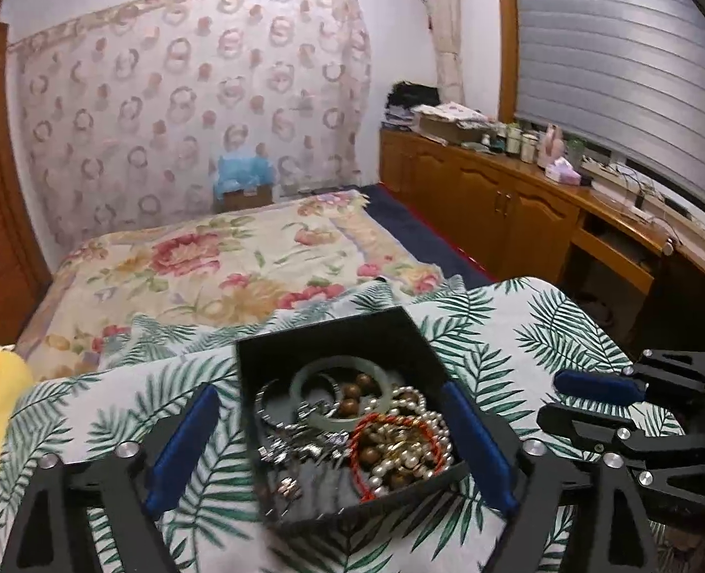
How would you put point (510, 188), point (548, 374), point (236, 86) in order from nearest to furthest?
point (548, 374), point (510, 188), point (236, 86)

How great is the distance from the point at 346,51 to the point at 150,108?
127.1 centimetres

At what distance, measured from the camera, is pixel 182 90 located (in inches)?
53.86

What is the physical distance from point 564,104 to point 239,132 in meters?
1.92

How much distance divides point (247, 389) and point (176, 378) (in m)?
0.10

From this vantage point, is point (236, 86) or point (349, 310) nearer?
point (349, 310)

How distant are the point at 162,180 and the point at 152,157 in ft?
0.55

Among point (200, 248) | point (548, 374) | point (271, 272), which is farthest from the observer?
point (200, 248)

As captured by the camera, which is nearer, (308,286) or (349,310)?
(349,310)

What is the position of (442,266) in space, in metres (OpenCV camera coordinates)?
(0.277, -0.063, 0.937)

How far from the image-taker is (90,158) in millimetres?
1262

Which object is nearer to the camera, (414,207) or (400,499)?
(400,499)

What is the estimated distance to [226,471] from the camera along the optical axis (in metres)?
0.17

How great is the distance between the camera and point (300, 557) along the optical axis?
0.431ft

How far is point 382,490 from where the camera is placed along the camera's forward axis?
161 mm

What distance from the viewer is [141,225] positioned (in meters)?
1.65

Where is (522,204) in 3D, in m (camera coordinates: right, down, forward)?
(0.755, -0.367, 1.210)

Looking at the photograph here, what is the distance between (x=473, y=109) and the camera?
171.0 cm

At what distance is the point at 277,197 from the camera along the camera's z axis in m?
1.99

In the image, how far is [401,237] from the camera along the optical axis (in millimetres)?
1086

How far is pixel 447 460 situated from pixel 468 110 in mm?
1890

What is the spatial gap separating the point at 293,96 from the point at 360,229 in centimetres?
119.1

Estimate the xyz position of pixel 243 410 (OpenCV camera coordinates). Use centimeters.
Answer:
(-6.1, 7.0, 15.9)
